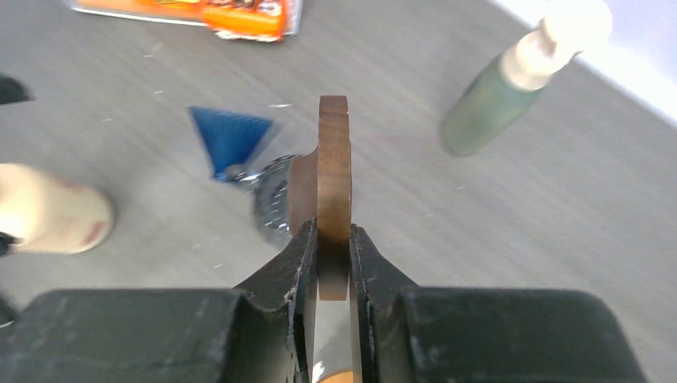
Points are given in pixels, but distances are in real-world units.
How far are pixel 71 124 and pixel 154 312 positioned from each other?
52.5 centimetres

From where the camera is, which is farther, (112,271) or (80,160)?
(80,160)

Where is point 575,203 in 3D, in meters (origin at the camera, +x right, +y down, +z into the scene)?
(0.302, 0.015, 0.441)

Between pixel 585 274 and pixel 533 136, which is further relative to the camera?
pixel 533 136

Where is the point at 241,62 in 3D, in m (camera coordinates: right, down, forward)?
(-0.133, -0.175, 0.463)

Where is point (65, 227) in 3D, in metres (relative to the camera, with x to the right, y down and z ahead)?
(-0.271, 0.034, 0.337)

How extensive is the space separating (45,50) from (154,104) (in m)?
0.167

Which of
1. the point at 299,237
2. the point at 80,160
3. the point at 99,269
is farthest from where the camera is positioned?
the point at 80,160

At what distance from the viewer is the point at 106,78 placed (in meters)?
0.450

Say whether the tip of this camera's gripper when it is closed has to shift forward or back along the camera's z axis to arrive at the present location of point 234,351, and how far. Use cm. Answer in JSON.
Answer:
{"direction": "back", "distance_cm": 11.2}

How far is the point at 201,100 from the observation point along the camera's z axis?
449 mm

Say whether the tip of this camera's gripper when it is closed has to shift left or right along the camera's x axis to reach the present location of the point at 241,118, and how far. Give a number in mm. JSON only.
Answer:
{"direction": "left", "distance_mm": 106}

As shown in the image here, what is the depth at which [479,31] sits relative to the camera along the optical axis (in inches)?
19.30

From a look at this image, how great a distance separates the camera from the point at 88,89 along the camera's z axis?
445 millimetres

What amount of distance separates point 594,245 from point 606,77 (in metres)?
0.241

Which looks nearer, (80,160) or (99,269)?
(99,269)

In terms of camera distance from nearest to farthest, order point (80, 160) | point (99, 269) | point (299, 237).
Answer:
1. point (299, 237)
2. point (99, 269)
3. point (80, 160)

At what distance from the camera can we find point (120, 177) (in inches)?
16.65

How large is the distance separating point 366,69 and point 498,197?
24.3cm

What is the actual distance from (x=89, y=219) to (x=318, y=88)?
0.307 metres

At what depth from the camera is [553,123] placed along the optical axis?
1.523 ft

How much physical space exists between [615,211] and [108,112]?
2.189ft

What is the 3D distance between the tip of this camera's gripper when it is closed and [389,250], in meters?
0.281

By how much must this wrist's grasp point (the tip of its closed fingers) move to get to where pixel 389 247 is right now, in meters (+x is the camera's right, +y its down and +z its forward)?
(0.063, 0.050, 0.270)

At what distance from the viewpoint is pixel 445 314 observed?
3.3cm

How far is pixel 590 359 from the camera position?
0.099 ft

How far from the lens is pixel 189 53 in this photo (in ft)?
1.519
